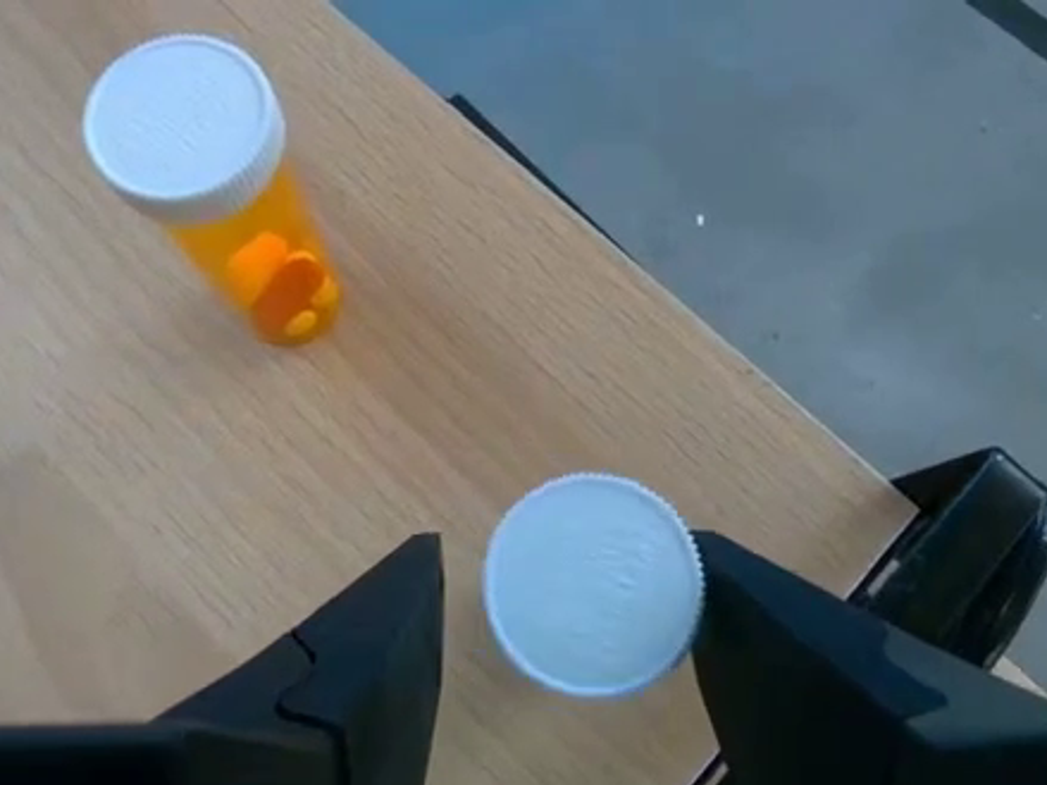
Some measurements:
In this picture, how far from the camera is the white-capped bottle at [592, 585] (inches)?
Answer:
around 3.6 in
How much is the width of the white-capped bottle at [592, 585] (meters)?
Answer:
around 0.026 m
